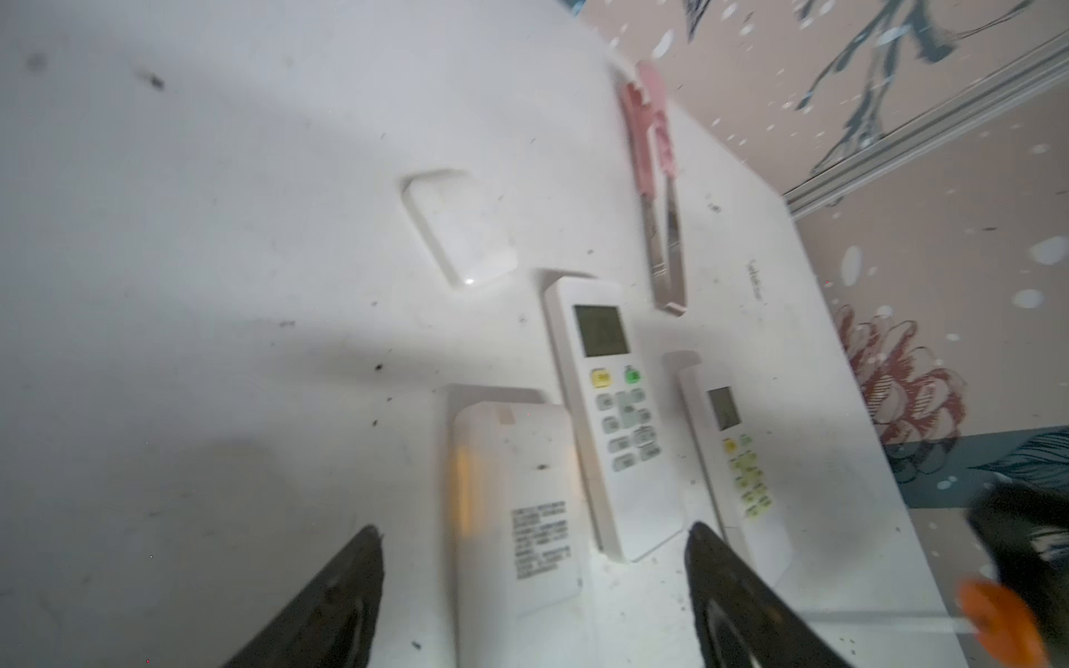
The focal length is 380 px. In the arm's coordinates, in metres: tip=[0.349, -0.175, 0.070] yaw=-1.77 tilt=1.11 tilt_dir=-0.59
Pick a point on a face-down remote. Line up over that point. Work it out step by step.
Face-down remote: pixel (516, 491)
Going straight down, the gripper lands at: (435, 546)
Offset right in the image ≈ 0.021 m
Offset up in the image ≈ 0.017 m
Image right, in the arm's axes = (cos(yaw), sin(yaw)) = (cos(-1.77), sin(-1.77)) = (-0.198, -0.980)
Image up, in the arm's axes = (-sin(yaw), cos(yaw)) = (0.980, -0.198)
Move = offset right × image right + offset up × image up = 0.021 × (-0.198, -0.980) + 0.017 × (0.980, -0.198) = (0.013, -0.024) m
New position = tip + move = (0.349, -0.175) + (0.013, -0.024) = (0.362, -0.199) m
Length of the move = √(0.013² + (-0.024)²) = 0.027 m
Lined up to begin with (within 0.02 m)? 0.027 ≥ 0.02, so no
